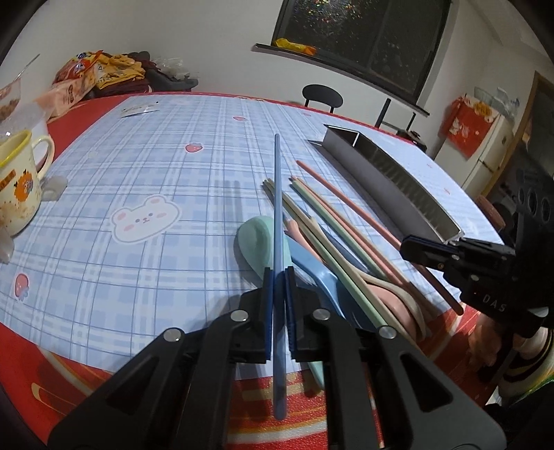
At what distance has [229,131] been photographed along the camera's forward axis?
33.1 centimetres

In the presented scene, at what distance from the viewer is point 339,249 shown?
193 millimetres

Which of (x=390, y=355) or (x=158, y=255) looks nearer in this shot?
(x=390, y=355)

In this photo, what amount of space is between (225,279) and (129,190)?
14.3cm

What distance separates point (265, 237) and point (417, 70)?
2133 millimetres

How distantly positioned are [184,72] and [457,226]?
3.800 ft

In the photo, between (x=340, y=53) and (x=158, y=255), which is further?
(x=340, y=53)

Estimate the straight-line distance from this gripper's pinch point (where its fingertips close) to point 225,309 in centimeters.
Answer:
4.2

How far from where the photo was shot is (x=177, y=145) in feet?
0.864

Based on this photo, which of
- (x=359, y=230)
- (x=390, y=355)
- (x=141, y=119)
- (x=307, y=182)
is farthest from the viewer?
(x=141, y=119)

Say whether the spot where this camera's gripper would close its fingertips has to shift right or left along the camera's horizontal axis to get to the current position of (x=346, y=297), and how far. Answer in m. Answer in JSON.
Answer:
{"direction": "right", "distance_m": 0.051}

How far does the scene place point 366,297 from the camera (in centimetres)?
13.5

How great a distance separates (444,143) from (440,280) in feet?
6.824

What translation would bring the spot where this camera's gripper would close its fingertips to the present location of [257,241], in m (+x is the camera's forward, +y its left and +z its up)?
(0.031, 0.015, 0.021)

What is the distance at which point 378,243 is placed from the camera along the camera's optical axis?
22.0cm

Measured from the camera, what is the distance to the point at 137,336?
3.89 inches

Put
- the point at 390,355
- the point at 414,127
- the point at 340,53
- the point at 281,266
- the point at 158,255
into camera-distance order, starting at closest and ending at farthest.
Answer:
the point at 390,355
the point at 281,266
the point at 158,255
the point at 340,53
the point at 414,127

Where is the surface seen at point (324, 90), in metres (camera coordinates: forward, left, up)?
(1.042, -0.271, 0.763)

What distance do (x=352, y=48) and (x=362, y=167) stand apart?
1.463m

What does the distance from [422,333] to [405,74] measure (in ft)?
6.657

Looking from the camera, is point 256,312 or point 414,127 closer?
point 256,312

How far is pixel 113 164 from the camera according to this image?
0.204m

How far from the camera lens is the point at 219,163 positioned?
25.2 cm

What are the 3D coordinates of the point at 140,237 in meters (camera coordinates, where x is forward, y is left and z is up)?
(0.151, 0.114, -0.012)

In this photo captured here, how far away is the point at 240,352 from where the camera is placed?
2.57 inches

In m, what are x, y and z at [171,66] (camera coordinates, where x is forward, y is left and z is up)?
(0.721, 0.502, 0.741)

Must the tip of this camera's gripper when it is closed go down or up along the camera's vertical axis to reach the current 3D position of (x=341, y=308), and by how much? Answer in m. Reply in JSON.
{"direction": "down", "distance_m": 0.026}
